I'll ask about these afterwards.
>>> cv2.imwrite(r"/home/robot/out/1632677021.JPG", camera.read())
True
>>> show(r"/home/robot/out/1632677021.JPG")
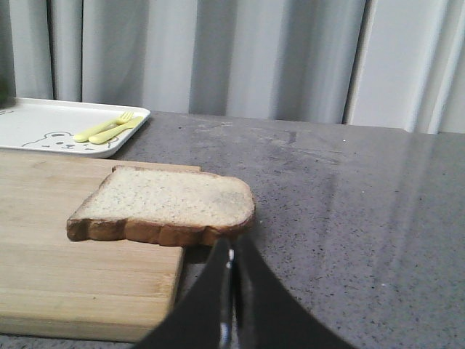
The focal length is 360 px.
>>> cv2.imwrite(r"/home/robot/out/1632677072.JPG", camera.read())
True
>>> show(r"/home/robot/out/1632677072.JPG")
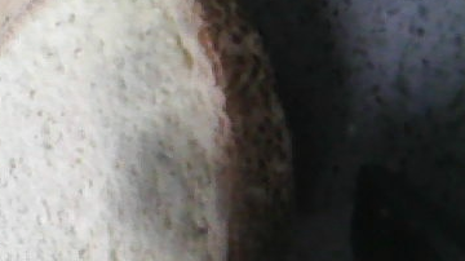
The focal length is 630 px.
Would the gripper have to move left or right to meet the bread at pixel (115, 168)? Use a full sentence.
Horizontally, the bread at pixel (115, 168) is offset from the gripper to the left.

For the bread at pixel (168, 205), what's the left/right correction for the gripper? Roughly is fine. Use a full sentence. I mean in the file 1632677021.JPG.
Measured sideways from the fingers, the position of the bread at pixel (168, 205) is 54 mm left.

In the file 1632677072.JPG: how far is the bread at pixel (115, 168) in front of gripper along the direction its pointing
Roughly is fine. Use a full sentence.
Moving straight along its axis, the tool tip reaches the level of the bread at pixel (115, 168) after 27 mm.

